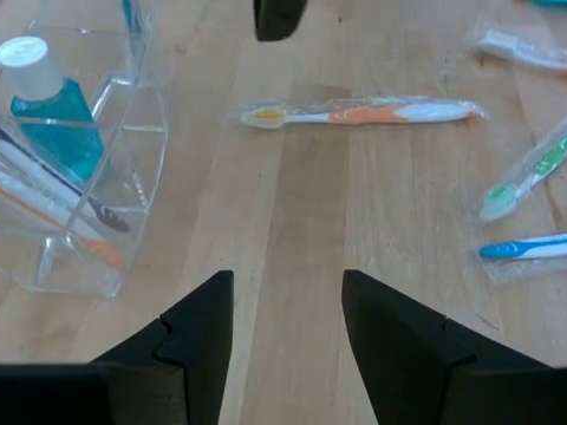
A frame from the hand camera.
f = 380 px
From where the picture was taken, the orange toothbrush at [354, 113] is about 293 mm away.
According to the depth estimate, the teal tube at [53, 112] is 185 mm from the camera.
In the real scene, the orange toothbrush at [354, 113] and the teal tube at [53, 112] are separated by 202 mm, point to point.
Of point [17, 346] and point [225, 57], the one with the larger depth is point [225, 57].
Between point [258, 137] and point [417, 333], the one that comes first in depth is point [417, 333].
